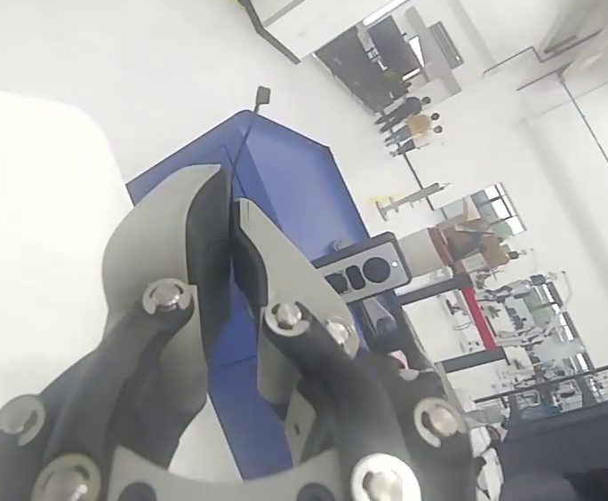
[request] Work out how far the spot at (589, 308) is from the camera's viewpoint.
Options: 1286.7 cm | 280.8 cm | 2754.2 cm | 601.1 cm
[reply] 601.1 cm
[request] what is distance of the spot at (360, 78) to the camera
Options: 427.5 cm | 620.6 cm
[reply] 620.6 cm
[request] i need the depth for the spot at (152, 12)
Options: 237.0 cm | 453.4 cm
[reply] 237.0 cm
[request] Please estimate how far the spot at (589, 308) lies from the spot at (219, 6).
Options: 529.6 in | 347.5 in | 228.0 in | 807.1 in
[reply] 228.0 in
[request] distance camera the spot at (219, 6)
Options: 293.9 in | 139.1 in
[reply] 139.1 in
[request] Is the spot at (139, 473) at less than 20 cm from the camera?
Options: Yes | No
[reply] Yes
